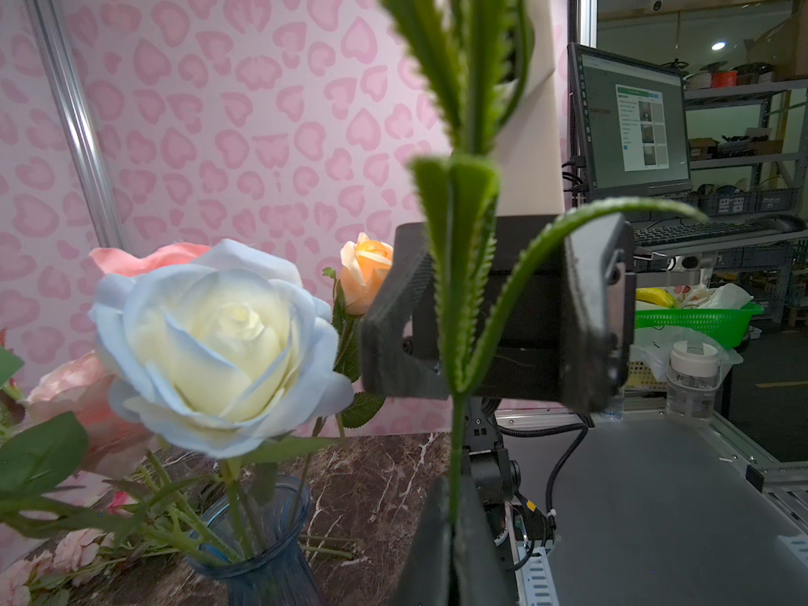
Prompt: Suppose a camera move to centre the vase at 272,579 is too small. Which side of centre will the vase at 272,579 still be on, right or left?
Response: Left.

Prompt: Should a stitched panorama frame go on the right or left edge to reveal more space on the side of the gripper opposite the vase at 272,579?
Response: Right.

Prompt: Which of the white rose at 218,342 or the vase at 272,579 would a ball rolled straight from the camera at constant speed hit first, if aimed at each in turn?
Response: The white rose.

